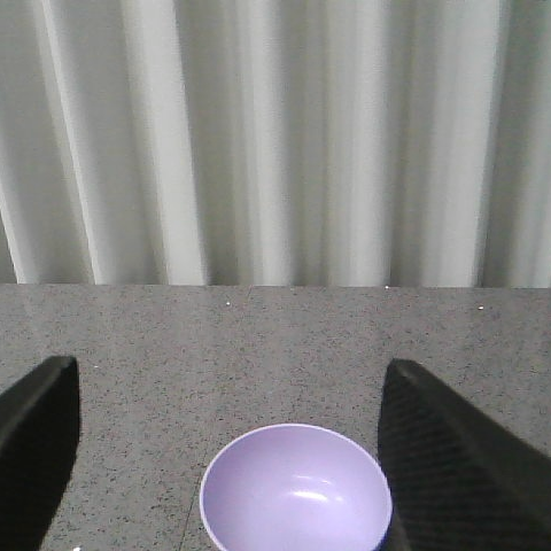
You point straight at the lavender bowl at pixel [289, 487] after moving 5 centimetres to the right and 26 centimetres down.
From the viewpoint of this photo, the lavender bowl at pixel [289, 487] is 46 centimetres away.
